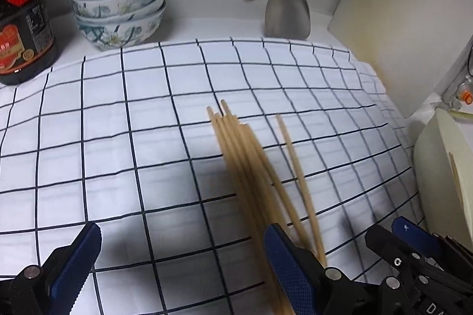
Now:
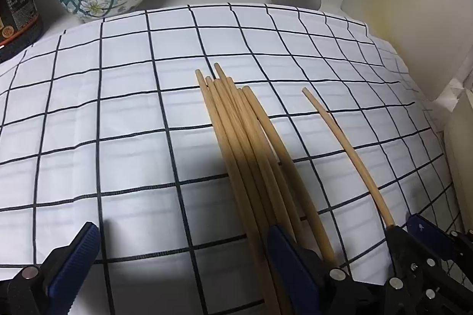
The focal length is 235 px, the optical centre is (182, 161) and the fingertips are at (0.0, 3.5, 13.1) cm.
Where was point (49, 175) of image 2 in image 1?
[96, 197]
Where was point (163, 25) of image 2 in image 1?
[177, 60]
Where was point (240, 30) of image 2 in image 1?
[240, 66]
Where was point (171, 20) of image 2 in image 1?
[183, 55]
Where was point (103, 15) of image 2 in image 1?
[121, 46]
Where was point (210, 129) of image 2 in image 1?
[221, 158]
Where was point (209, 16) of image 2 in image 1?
[215, 52]
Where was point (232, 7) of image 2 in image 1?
[234, 42]
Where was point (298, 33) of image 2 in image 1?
[289, 65]
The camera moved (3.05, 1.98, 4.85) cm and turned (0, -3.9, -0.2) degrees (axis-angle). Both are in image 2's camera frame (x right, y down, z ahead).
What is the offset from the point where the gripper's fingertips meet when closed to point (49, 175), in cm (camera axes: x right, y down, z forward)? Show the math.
Same point in image 1: (96, 197)
Lens distortion: too large to triangulate
Depth by eye: about 13.9 cm
Right of the camera: about -8.9 cm
Down from the camera: about 0.9 cm
From the fingertips = (right, down, depth) - fingertips = (-8.9, 0.9, 13.9) - (0.0, 3.5, 13.1) = (-8.9, -2.6, 0.8) cm
Between the fingers? no
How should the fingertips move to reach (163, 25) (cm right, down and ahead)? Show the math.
Same point in image 1: (177, 60)
Lens distortion: too large to triangulate
Depth by eye: about 20.5 cm
Right of the camera: about -1.9 cm
Down from the camera: about -13.7 cm
From the fingertips = (right, down, depth) - fingertips = (-1.9, -13.7, 20.5) - (0.0, 3.5, 13.1) = (-1.9, -17.2, 7.4) cm
Between the fingers? no
